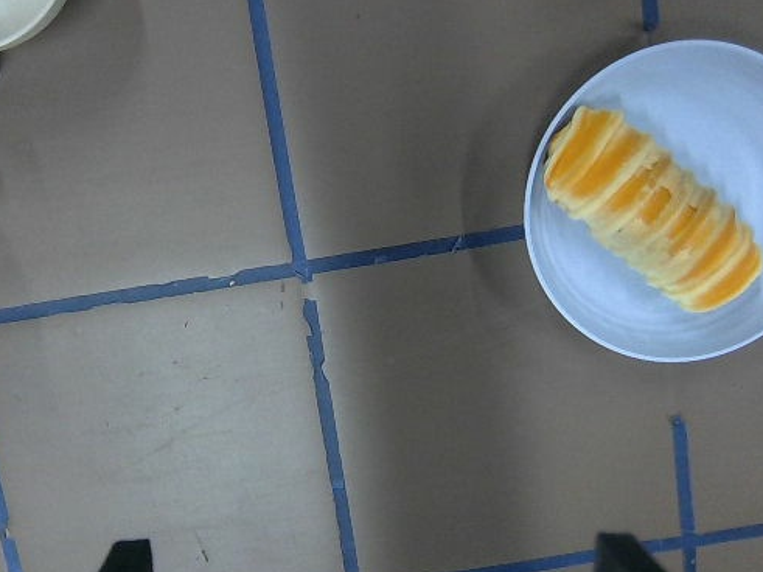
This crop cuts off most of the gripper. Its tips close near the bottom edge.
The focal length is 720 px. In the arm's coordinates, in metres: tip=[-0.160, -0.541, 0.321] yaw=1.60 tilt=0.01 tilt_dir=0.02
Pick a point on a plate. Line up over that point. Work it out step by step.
Plate: pixel (717, 101)
Where the gripper would land: (333, 317)
Gap right in the picture ≈ 0.247 m
Gap up in the picture ≈ 0.136 m
Picture right, in the arm's axes = (cos(yaw), sin(yaw)) = (cos(1.60), sin(1.60)) = (-0.029, 1.000)
Picture up, in the arm's axes = (-sin(yaw), cos(yaw)) = (-1.000, -0.029)
Move = gap right × picture right + gap up × picture up = 0.247 × (-0.029, 1.000) + 0.136 × (-1.000, -0.029) = (-0.143, 0.243) m
New position = tip + move = (-0.160, -0.541) + (-0.143, 0.243) = (-0.303, -0.298) m
Distance to move = √((-0.143)² + 0.243²) = 0.282 m
Lined up before moving (within 0.02 m)? 0.282 ≥ 0.02, so no
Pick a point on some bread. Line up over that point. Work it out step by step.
Bread: pixel (647, 210)
Where the gripper would land: (333, 317)
Gap right in the picture ≈ 0.187 m
Gap up in the picture ≈ 0.069 m
Picture right, in the arm's axes = (cos(yaw), sin(yaw)) = (cos(1.60), sin(1.60)) = (-0.029, 1.000)
Picture up, in the arm's axes = (-sin(yaw), cos(yaw)) = (-1.000, -0.029)
Move = gap right × picture right + gap up × picture up = 0.187 × (-0.029, 1.000) + 0.069 × (-1.000, -0.029) = (-0.074, 0.185) m
New position = tip + move = (-0.160, -0.541) + (-0.074, 0.185) = (-0.234, -0.356) m
Distance to move = √((-0.074)² + 0.185²) = 0.199 m
Lined up before moving (within 0.02 m)? 0.199 ≥ 0.02, so no
